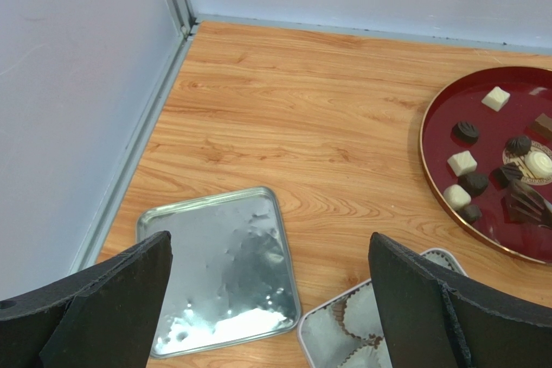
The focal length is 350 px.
Input: What is the depth gap between the gripper fingertips and the tin lid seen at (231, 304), along the approach direction only in cm? Number only.
Output: 8.8
Input: How much further along its pointing direction must the tool tip go to reach the level of the chocolate seen at (473, 181) in cm? Number only.
Output: 22.4
Input: For alignment with the chocolate seen at (473, 181), is a rightward move of the end effector required? Answer yes or no.
Output: Yes.
Input: Estimate the left/right move needed to align the gripper with the tin lid. Measure in cm. Number only. Count left as positive.
Output: 4.7
